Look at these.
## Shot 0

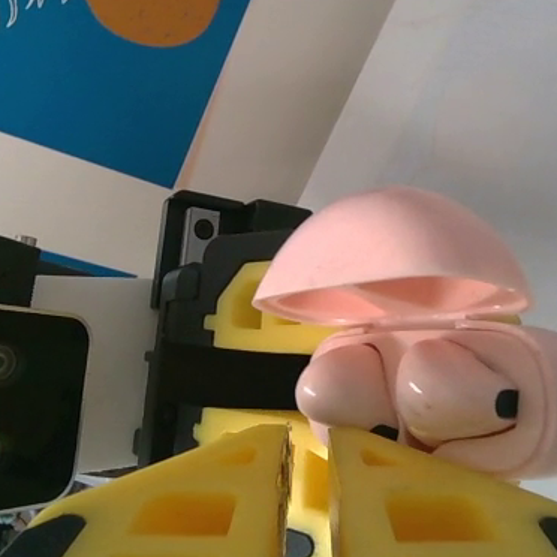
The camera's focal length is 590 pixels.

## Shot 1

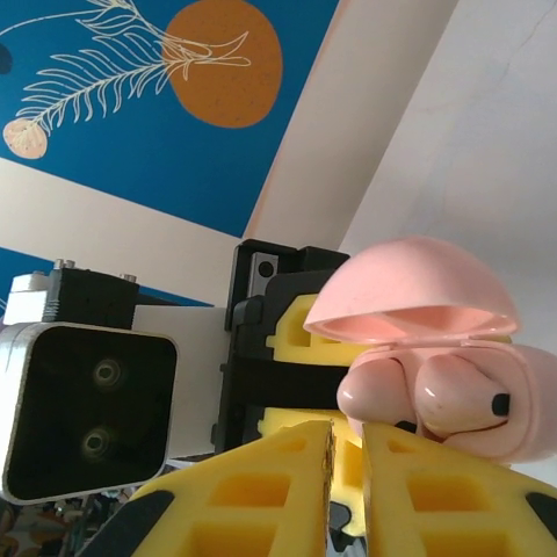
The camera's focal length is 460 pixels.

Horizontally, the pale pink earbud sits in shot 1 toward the right.
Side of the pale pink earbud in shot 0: right.
